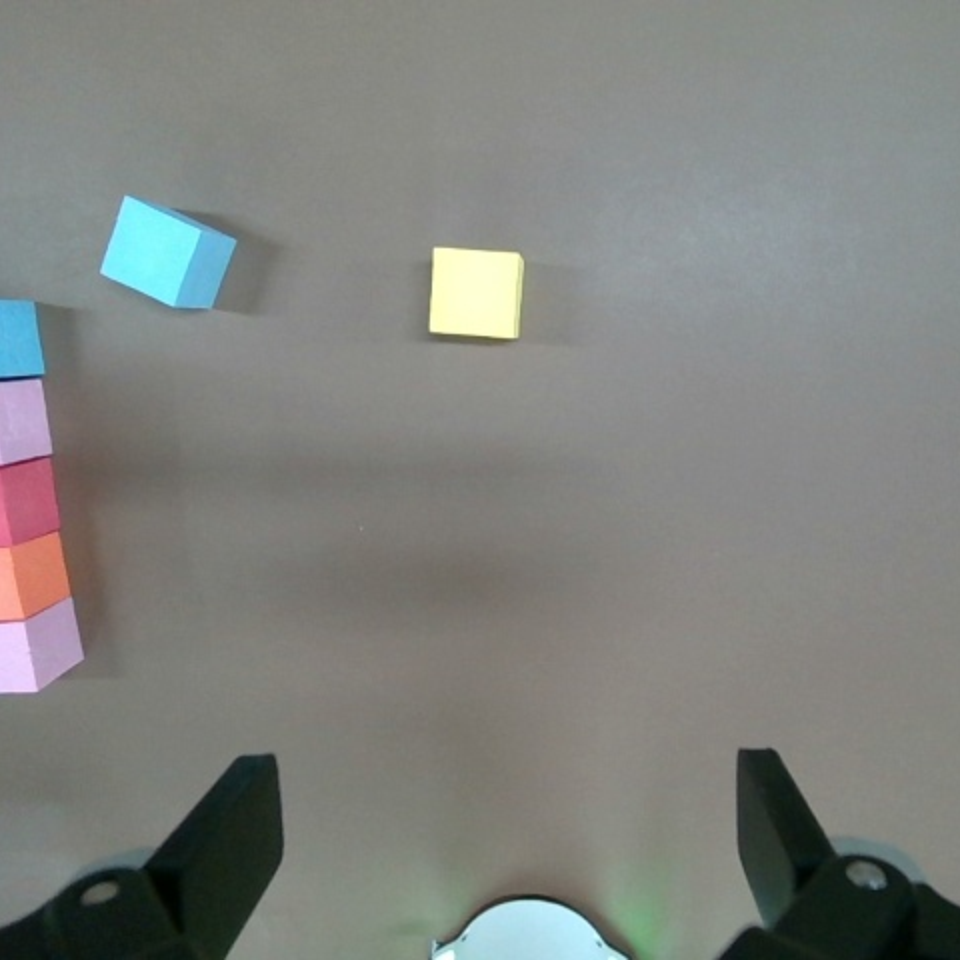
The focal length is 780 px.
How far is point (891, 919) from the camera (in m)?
0.096
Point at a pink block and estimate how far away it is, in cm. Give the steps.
Location: (25, 655)
Edge pixels: (12, 622), (29, 690)
Span in the image = √((29 − 12)² + (690 − 622)²) = 70 px
True span ≈ 5.8 cm
Distance = focal length × true span / span in the image = 780 × 5.8 / 70 = 64.6 cm
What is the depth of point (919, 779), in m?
0.683
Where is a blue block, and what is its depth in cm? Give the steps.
Location: (171, 259)
Edge pixels: (152, 297), (182, 214)
Span in the image = √((182 − 152)² + (297 − 214)²) = 88 px
True span ≈ 6.4 cm
Distance = focal length × true span / span in the image = 780 × 6.4 / 88 = 56.7 cm
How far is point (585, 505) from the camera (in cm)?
64.3
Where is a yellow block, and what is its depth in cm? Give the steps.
Location: (473, 281)
Edge pixels: (432, 290), (520, 296)
Span in the image = √((520 − 432)² + (296 − 290)²) = 88 px
True span ≈ 6.3 cm
Distance = focal length × true span / span in the image = 780 × 6.3 / 88 = 55.8 cm
